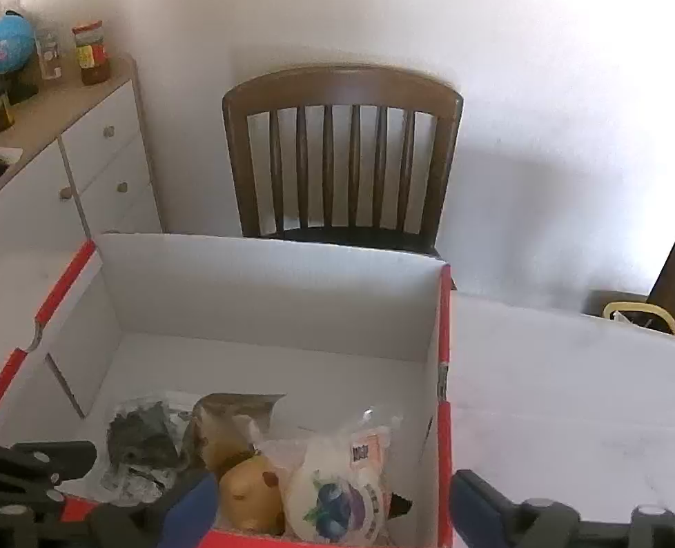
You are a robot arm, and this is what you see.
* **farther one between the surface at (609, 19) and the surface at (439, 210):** the surface at (439, 210)
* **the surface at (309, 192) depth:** 1.09 m
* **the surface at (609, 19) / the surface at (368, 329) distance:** 0.85 m
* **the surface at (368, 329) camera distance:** 0.40 m
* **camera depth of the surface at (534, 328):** 0.45 m
